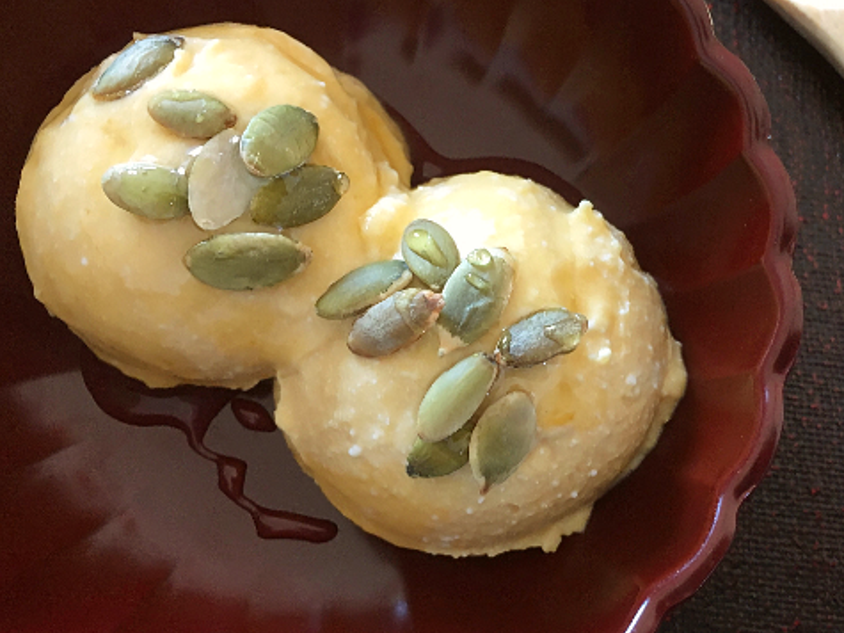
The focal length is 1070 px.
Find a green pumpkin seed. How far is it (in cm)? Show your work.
Location: (246, 260)
Edge pixels: (185, 264), (308, 256)
Apparent size = sqrt((308 - 185)^2 + (264 - 256)^2) = 123 px
Physical size: about 1.2 cm
Distance from the camera = focal length * physical size / apparent size = 1070 * 1.2 / 123 = 10.4 cm
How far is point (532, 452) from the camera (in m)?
0.112
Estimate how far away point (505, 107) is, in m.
0.136
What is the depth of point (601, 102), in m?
0.131
